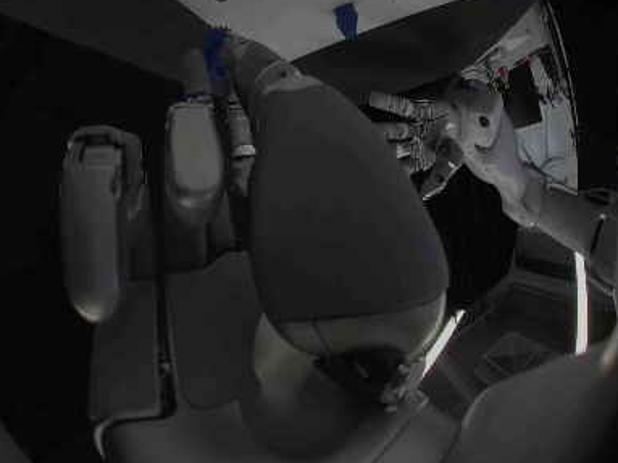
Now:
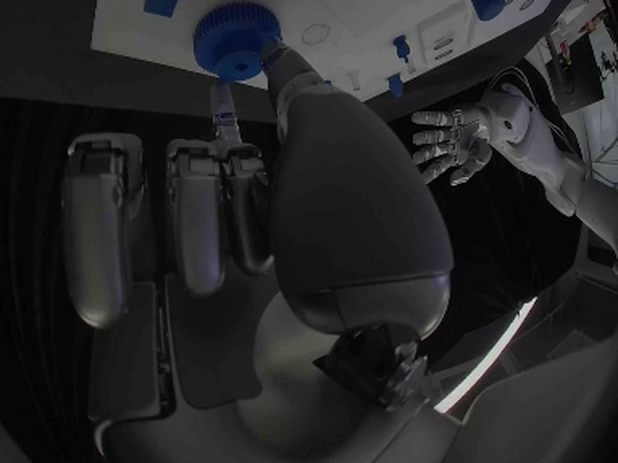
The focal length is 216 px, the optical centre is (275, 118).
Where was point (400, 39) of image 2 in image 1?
out of view
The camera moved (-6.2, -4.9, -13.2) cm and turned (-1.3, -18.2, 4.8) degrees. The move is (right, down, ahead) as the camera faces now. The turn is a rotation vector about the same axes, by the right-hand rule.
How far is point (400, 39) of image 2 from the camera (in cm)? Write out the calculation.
Same point in image 1: out of view, so can't triangulate
Depth by eye ≈ 19.7 cm
